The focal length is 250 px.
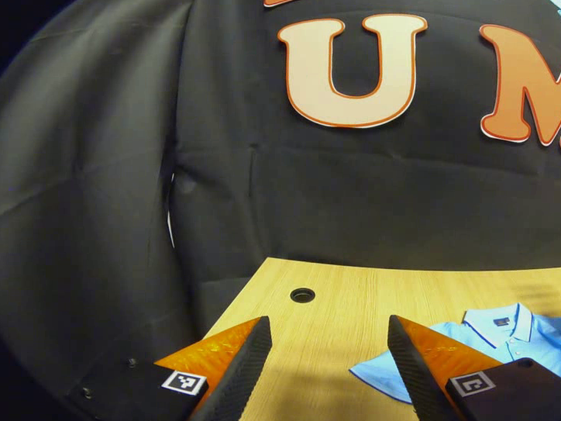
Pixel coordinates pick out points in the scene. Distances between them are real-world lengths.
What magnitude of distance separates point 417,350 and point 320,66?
575 millimetres

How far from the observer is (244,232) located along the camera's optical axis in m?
0.648

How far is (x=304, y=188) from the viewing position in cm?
58.4

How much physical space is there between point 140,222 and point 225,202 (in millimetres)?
227

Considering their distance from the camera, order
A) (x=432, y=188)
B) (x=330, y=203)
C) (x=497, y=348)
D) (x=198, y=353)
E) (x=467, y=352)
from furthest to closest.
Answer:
(x=330, y=203)
(x=432, y=188)
(x=497, y=348)
(x=198, y=353)
(x=467, y=352)

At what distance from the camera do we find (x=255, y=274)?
616mm

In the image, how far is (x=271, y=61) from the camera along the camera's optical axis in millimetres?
509

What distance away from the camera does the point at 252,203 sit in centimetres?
64.2

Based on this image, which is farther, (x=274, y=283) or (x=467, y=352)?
(x=274, y=283)

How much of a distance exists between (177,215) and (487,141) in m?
0.716

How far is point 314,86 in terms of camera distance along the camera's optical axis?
48.4 centimetres

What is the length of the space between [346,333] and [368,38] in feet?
2.216

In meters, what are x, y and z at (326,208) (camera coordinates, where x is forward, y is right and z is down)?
(0.578, 0.108, -0.004)

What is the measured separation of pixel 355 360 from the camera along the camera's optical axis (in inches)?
12.75

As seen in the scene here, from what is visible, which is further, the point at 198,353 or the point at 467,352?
the point at 198,353

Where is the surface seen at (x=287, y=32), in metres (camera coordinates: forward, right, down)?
(0.455, -0.014, -0.488)

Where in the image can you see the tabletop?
(332, 411)

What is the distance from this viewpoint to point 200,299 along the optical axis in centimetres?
60.1
